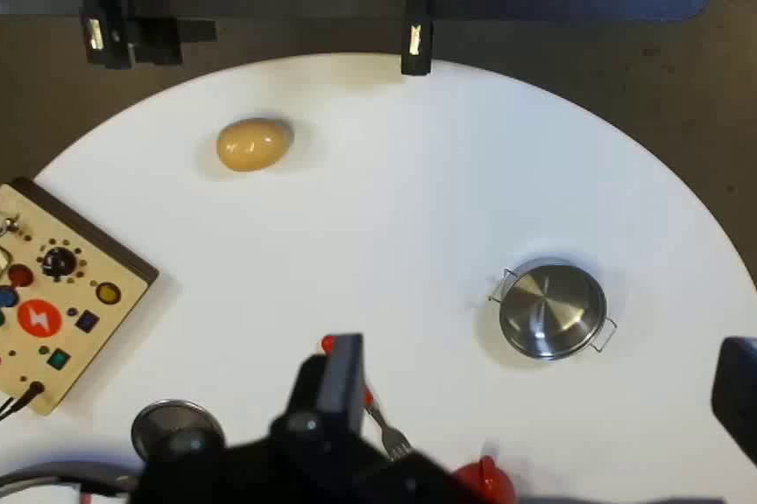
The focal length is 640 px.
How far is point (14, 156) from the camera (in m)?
1.398
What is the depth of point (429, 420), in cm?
69.0
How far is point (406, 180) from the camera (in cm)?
59.0
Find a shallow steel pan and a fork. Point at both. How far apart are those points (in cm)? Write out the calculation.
Shallow steel pan: pixel (553, 311), depth ≈ 61.3 cm
Fork: pixel (391, 436), depth ≈ 69.1 cm
Difference across the image ≈ 20.9 cm
Depth difference = 69.1 - 61.3 = 7.8 cm
Total distance = √(difference across the image² + depth difference²) = √(20.9² + 7.8²) = 22.3 cm
